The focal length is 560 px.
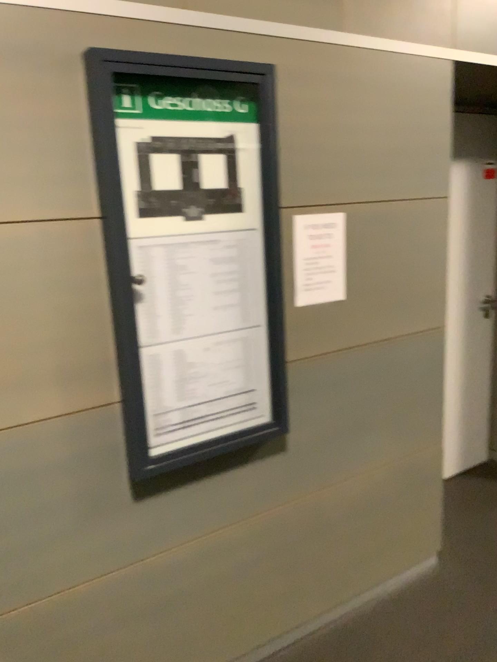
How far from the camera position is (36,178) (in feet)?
4.41

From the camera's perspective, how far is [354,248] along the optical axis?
75.3 inches

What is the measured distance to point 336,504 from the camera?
2.06 metres

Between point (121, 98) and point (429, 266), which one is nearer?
point (121, 98)

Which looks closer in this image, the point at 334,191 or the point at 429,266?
the point at 334,191

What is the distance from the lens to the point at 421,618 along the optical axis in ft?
7.11

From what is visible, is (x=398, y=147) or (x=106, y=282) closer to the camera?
(x=106, y=282)

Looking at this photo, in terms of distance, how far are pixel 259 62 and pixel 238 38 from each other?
0.08 metres

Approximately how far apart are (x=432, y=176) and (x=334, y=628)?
1.75 metres

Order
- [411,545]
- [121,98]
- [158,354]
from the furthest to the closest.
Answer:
[411,545] → [158,354] → [121,98]

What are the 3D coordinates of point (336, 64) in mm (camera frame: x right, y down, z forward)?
(282, -821, 1761)

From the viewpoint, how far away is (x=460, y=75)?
2.62 meters

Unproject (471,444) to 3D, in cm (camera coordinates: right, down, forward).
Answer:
(130, 71, 324)

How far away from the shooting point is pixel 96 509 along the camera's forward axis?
1.56 metres

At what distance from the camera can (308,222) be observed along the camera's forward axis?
1.79m

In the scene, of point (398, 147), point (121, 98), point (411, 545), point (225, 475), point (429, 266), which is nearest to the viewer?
point (121, 98)

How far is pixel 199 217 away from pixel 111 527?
3.04ft

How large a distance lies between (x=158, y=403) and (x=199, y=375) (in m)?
0.15

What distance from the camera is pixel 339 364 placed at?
6.42ft

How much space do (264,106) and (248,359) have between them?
755 millimetres

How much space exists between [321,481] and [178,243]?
102 centimetres

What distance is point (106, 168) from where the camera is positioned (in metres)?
1.39

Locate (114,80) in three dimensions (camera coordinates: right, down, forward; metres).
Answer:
(-0.33, -0.60, 1.36)
